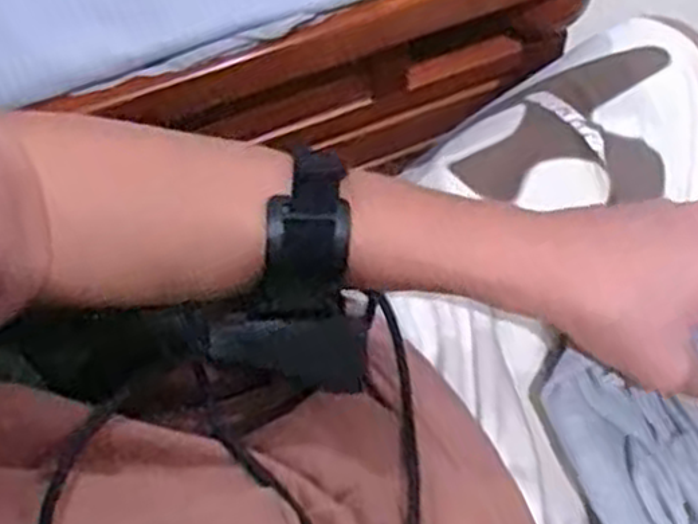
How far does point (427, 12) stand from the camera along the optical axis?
539mm

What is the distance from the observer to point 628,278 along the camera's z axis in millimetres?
418

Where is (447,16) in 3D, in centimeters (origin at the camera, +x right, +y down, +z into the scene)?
(5.9, -14.8, 54.6)

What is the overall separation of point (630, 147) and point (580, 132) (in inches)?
1.61

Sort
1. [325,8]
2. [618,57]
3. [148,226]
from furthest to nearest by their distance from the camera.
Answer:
[618,57] > [325,8] > [148,226]

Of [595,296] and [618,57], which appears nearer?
[595,296]

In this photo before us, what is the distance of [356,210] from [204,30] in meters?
0.16

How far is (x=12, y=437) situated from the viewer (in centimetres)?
41.5

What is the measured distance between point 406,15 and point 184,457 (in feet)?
0.89

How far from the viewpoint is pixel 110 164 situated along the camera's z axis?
398mm

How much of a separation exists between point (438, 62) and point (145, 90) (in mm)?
222

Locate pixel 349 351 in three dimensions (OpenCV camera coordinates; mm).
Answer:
(2, 38, 429)

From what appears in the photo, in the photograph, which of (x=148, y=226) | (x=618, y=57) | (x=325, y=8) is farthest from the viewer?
(x=618, y=57)

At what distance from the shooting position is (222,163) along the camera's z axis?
0.41 meters

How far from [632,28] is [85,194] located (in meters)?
0.42

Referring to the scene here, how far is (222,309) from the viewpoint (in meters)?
0.42

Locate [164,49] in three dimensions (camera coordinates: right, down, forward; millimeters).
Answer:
(-99, -116, 506)

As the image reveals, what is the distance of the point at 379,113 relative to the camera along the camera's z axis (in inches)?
26.53

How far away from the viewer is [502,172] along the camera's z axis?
57.2cm

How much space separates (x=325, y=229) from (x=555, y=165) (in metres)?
0.21

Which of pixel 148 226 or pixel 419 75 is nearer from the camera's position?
pixel 148 226

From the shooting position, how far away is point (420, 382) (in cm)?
48.5
